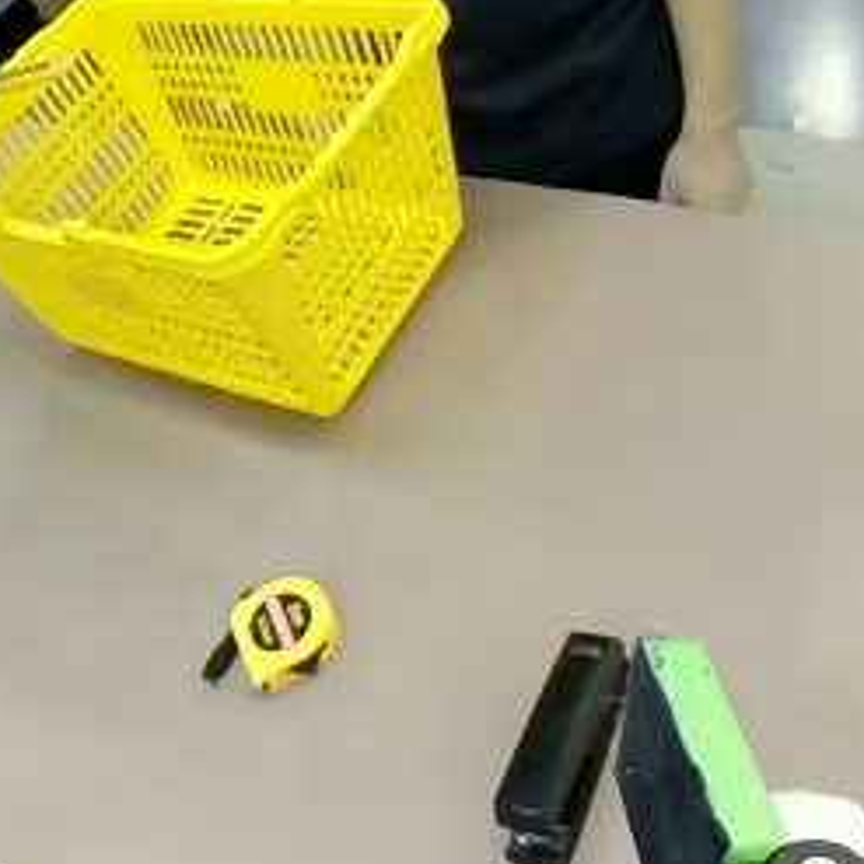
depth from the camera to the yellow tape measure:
27.7 in
